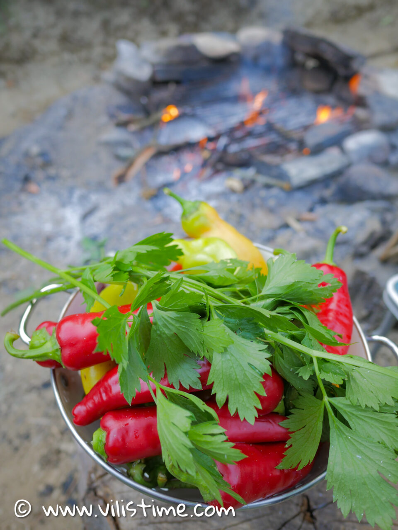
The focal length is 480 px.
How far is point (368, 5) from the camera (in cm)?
149.7
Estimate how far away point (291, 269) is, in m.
0.374
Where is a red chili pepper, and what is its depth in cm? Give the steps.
Pixel: (145, 436)
Opposite edges: (93, 436), (283, 427)
Span in the image = √((283 - 93)² + (436 - 427)²) = 190 px
Physical span ≈ 14.1 cm
Distance from the camera = focal length · physical span / span in the image = 480 · 14.1 / 190 = 35.6 cm
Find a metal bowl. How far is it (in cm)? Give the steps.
Pixel: (186, 496)
Opposite edges: (54, 392), (327, 453)
Span in the image = √((327 - 54)² + (453 - 392)²) = 280 px
Physical span ≈ 21.9 cm
Distance from the camera = focal length · physical span / span in the image = 480 · 21.9 / 280 = 37.5 cm
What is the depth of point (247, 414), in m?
0.322
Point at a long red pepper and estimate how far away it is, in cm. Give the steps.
Pixel: (116, 399)
Opposite edges: (75, 406), (282, 385)
Span in the image = √((282 - 75)² + (406 - 385)²) = 208 px
Physical span ≈ 15.8 cm
Distance from the camera = focal length · physical span / span in the image = 480 · 15.8 / 208 = 36.5 cm
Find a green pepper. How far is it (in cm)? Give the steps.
Pixel: (203, 251)
Opposite edges: (183, 251), (233, 249)
Span in the image = √((233 - 183)² + (251 - 249)²) = 50 px
Physical span ≈ 4.8 cm
Distance from the camera = focal length · physical span / span in the image = 480 · 4.8 / 50 = 46.1 cm
